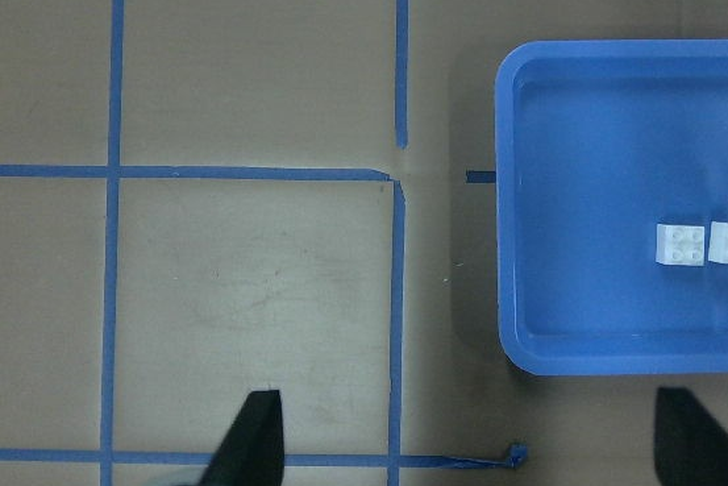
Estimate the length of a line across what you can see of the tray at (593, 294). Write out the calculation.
Physical span ≈ 26.6 cm
Opposite edges: (668, 41), (671, 373)
Span in the image = √((671 - 668)² + (373 - 41)²) = 332 px
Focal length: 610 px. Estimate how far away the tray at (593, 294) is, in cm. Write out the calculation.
Distance = focal length · physical span / span in the image = 610 · 26.6 / 332 = 48.9 cm
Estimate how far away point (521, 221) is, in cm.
51.4
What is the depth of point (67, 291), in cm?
52.0
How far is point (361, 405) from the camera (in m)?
0.52
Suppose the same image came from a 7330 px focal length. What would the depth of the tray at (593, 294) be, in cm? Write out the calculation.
Distance = focal length · physical span / span in the image = 7330 · 26.6 / 332 = 587.3 cm
